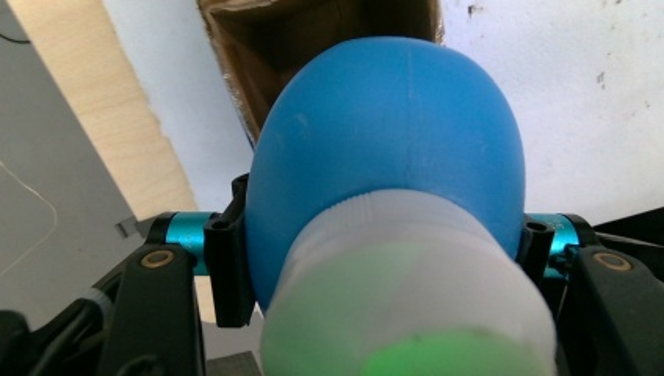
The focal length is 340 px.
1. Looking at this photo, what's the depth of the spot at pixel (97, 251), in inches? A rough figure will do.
43
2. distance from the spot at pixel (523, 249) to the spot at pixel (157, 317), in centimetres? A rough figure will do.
10
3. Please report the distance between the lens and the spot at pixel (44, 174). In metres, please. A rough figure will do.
1.00
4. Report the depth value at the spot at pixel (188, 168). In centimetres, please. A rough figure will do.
34
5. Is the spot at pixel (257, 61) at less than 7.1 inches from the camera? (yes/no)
No
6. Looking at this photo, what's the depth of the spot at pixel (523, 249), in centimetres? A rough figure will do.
10
